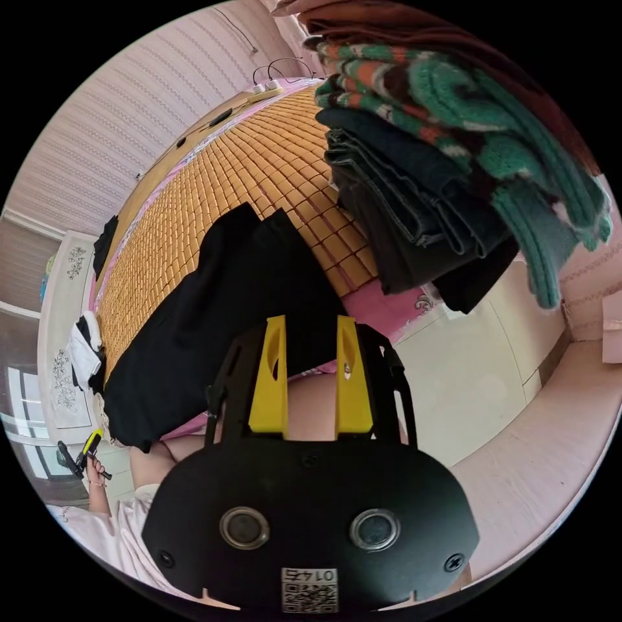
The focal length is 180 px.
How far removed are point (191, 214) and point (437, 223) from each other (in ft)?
1.591

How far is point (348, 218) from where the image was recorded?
0.209 meters

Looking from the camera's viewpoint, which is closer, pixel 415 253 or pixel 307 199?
pixel 415 253

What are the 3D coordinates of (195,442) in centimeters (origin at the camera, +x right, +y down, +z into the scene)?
(-46.2, 49.1, 52.5)

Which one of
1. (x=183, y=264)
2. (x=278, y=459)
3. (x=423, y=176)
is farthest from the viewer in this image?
(x=183, y=264)

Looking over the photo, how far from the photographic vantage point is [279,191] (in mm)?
253

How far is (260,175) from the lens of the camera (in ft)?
0.911

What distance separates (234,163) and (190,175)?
0.819 ft

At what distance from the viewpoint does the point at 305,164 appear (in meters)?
0.247

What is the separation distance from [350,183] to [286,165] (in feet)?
0.680

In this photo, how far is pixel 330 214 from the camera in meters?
0.217

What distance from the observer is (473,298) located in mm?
120

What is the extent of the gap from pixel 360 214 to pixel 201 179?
524 mm

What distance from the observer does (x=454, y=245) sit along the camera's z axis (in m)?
0.091

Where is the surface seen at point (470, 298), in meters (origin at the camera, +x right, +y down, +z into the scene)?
(0.137, -0.017, 0.121)

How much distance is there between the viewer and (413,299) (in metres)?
0.195

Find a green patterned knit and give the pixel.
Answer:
(479, 116)

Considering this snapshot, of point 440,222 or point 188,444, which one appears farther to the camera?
point 188,444
